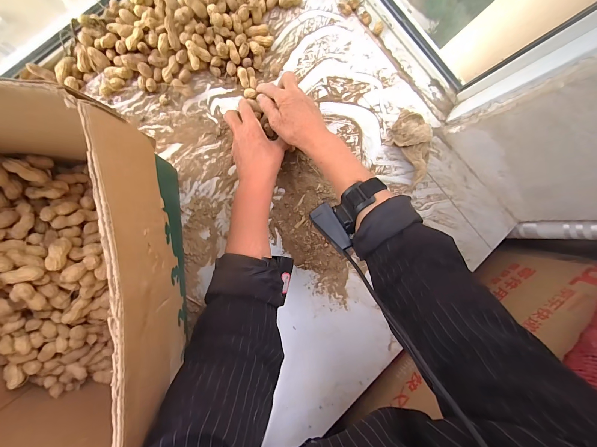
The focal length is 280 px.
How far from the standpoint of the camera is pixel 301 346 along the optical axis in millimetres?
494

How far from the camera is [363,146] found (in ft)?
1.64

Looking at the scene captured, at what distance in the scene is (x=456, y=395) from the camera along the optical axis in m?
0.22

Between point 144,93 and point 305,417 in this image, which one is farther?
point 305,417

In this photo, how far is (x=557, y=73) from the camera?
0.33 m

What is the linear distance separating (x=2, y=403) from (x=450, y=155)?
750 mm

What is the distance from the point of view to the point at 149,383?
239 millimetres

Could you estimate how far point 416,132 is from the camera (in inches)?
19.06

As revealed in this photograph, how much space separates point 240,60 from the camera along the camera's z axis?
0.45 metres

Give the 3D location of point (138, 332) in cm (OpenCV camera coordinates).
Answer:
(-12.5, 8.5, 21.8)

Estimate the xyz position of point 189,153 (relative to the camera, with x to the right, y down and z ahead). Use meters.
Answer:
(-0.178, -0.114, 0.455)

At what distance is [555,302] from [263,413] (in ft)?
1.59

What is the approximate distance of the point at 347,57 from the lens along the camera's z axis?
0.49 metres

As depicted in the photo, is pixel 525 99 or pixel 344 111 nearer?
pixel 525 99

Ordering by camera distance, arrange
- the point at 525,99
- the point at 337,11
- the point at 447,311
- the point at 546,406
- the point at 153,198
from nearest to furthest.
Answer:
the point at 546,406 < the point at 447,311 < the point at 153,198 < the point at 525,99 < the point at 337,11

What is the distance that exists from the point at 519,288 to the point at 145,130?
0.70 meters

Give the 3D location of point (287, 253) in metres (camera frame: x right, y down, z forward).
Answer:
(-0.019, 0.052, 0.484)

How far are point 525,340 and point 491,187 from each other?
396mm

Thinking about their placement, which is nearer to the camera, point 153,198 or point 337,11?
point 153,198

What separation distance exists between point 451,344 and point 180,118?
0.47m

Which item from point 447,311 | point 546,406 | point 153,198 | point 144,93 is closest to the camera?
point 546,406

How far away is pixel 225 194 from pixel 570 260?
626mm

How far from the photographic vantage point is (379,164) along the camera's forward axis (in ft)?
1.65
